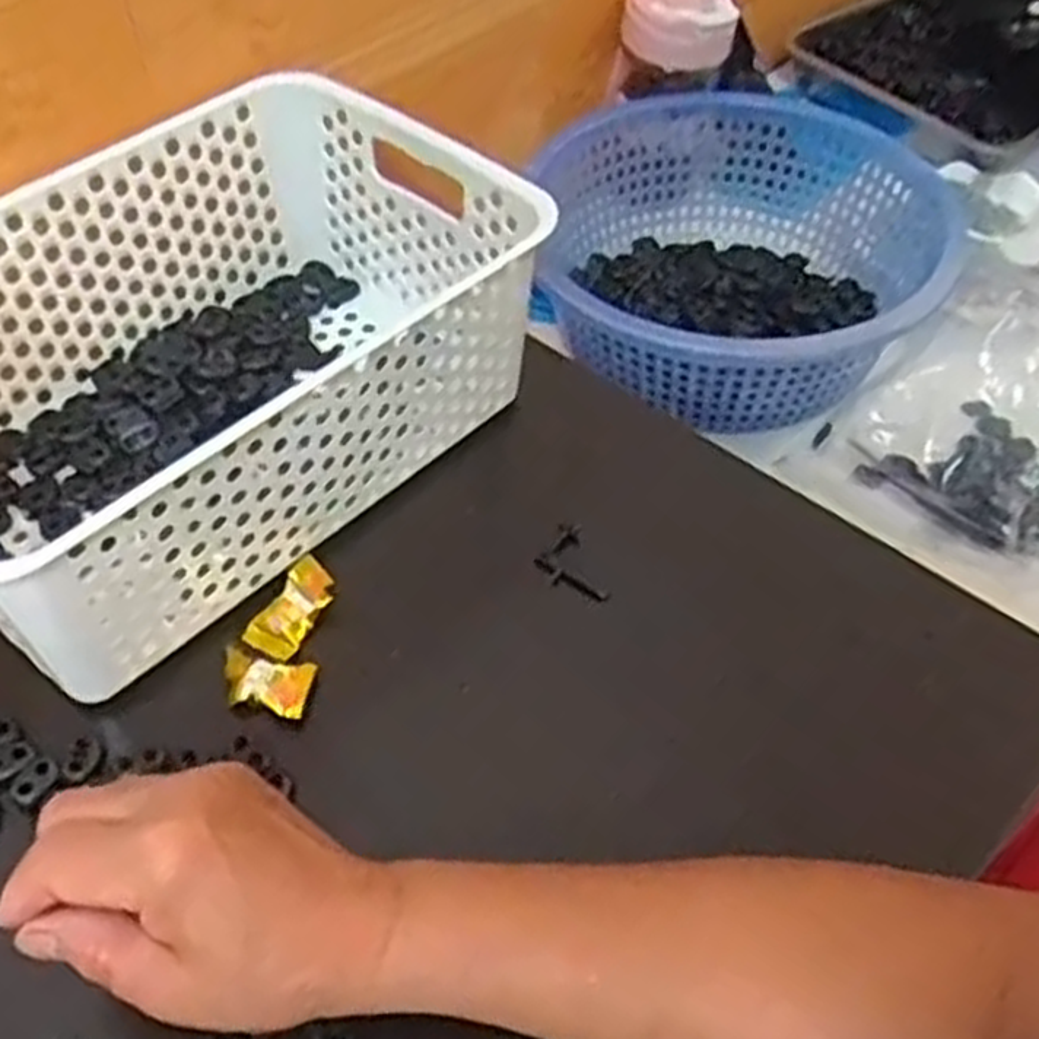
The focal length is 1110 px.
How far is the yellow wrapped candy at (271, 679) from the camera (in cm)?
47.1
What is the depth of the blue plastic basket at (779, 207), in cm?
72.6
